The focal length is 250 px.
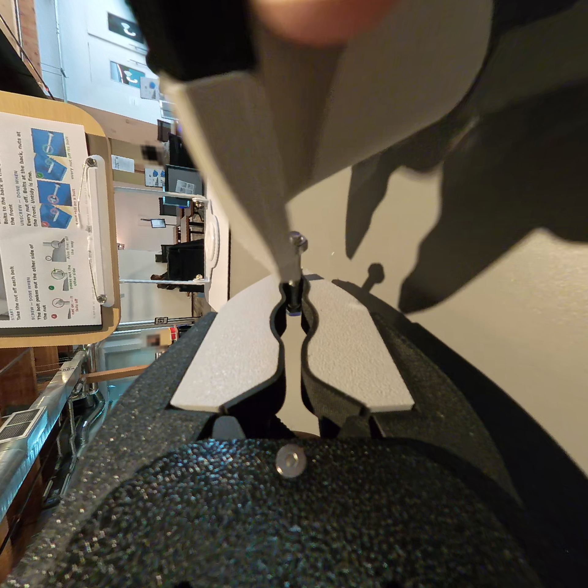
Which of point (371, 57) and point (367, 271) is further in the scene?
point (367, 271)

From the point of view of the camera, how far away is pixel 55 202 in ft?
1.126

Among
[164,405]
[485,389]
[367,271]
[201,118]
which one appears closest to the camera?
[201,118]

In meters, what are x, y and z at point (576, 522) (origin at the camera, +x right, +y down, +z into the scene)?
(0.077, 0.062, 0.067)

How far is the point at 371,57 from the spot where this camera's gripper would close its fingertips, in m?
0.106

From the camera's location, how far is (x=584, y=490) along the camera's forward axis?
6.6 cm

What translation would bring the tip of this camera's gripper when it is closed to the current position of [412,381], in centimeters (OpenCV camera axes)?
(3.5, 3.5, -7.2)

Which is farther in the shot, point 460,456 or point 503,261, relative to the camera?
point 503,261

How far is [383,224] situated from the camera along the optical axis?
119 millimetres

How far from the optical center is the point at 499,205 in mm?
80

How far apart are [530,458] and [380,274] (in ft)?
0.266

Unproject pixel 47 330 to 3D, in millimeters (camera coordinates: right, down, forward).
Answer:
(-364, 55, 365)

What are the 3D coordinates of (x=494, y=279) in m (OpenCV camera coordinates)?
(0.066, -0.005, 0.082)

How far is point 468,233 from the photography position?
8.8cm

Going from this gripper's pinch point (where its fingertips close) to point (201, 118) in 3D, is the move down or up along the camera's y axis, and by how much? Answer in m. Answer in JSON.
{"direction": "up", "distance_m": 0.019}

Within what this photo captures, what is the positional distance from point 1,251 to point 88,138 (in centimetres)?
19.3

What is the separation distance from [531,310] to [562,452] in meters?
0.040

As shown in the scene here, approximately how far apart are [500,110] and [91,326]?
1.641 feet

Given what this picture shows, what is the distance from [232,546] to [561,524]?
3.68 inches

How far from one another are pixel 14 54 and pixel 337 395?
15.695ft

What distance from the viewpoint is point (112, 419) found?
60 mm

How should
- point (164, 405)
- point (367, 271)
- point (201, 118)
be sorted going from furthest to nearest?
point (367, 271)
point (164, 405)
point (201, 118)

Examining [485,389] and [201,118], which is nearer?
[201,118]

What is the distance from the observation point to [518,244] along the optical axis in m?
0.076

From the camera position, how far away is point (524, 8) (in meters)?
0.073

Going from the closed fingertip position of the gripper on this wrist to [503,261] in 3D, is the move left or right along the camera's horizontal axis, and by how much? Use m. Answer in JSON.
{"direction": "right", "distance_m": 0.067}

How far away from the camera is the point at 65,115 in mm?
330
